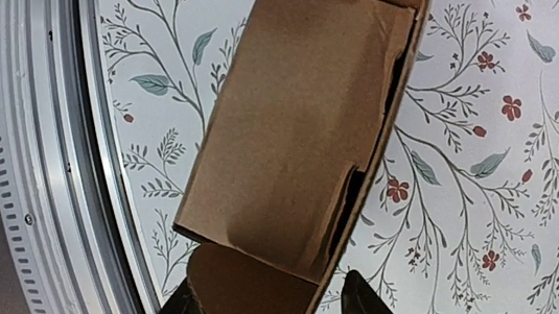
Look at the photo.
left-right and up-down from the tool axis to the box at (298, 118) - 0.9cm to the right; 3.2cm up
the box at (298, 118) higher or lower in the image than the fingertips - higher
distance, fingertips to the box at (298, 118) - 5.7cm
